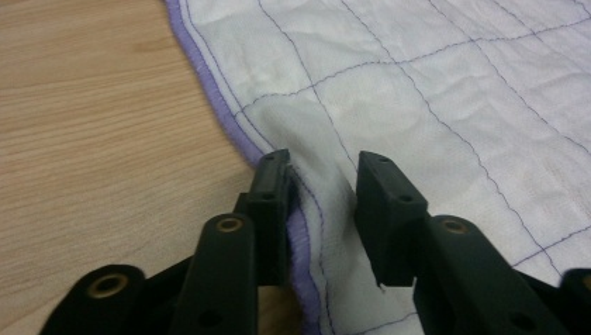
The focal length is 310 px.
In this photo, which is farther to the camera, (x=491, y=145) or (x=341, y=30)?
(x=341, y=30)

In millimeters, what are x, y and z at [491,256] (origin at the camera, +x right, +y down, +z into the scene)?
(39, 18, 60)

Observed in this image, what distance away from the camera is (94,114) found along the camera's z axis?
123mm

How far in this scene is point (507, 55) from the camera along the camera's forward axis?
0.156 meters

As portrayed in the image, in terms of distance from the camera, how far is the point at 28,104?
12.3 cm

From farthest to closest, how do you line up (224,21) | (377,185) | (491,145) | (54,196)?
(224,21) > (491,145) > (54,196) > (377,185)

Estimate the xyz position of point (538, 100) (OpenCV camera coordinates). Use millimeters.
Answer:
(115, -32, 143)

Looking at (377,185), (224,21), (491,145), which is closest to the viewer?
(377,185)

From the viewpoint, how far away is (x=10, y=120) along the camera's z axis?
11.9 cm

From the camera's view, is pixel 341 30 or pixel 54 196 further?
pixel 341 30

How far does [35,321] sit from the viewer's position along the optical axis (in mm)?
89

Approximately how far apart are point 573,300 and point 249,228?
64 mm

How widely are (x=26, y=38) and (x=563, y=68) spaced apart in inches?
10.26

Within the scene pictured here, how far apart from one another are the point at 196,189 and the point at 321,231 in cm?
5.0

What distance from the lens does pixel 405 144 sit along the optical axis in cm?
12.6

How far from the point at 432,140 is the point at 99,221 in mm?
130

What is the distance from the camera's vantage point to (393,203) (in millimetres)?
72

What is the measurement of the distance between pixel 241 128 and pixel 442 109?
89 millimetres

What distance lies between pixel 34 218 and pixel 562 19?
0.889ft

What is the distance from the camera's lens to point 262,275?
0.075 meters

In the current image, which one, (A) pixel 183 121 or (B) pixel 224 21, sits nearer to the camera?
(A) pixel 183 121

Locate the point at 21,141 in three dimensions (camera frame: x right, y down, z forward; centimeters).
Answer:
(-10.4, -1.0, 11.5)

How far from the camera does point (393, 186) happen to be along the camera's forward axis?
0.256ft
